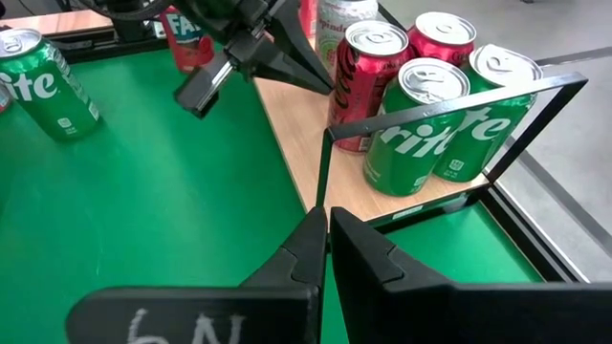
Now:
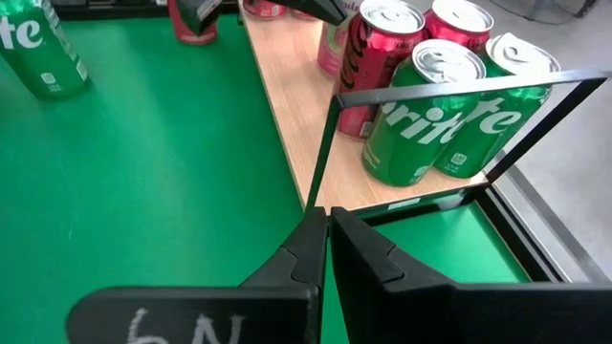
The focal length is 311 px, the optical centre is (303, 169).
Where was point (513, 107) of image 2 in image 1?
[501, 114]
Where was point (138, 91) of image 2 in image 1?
[147, 124]
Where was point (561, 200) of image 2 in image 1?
[578, 182]
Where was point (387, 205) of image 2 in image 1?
[392, 215]
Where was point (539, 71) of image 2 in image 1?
[523, 79]
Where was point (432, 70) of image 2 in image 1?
[418, 90]
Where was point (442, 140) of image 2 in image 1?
[436, 152]
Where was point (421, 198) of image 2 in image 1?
[423, 205]
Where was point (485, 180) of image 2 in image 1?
[486, 181]
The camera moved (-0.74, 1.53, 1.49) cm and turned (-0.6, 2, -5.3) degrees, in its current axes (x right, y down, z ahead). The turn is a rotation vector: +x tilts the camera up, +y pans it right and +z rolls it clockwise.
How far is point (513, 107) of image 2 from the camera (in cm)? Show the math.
Match in image 1: (501, 114)
Lens distortion: small
With the camera's turn undone = (501, 114) rotated by (0.6, -2, 5.3) degrees = (491, 130)
Shift in y = 130 - 107 = 23 px
Pixels from centre = 130 - 169 = -39 px
Depth = (focal length × move down - pixels from centre × move ahead) / shift = (311 × 1.53 - (-39) × 1.49) / 23 = (475.83 - (-58.11)) / 23 = 533.94 / 23 = 23.2 cm
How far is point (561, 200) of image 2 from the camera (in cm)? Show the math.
Match in image 1: (578, 182)
Lens distortion: small
With the camera's turn undone = (578, 182) rotated by (0.6, -2, 5.3) degrees = (557, 202)
Shift in x = 557 - 561 = -4 px, too small to triangulate
Estimated depth ≈ 144.9 cm
